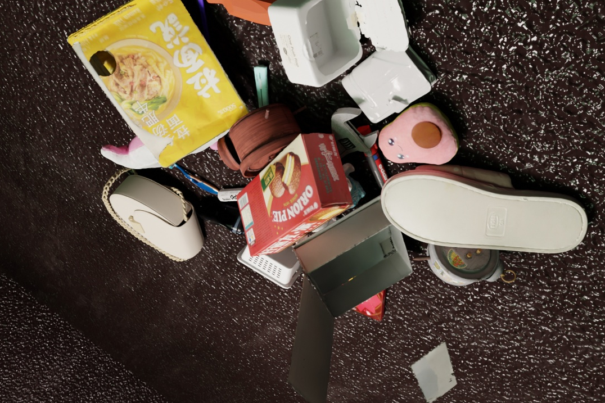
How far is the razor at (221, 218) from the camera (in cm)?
108.3
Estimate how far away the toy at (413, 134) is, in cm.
70.2
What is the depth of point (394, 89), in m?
0.663
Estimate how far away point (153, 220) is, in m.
1.126
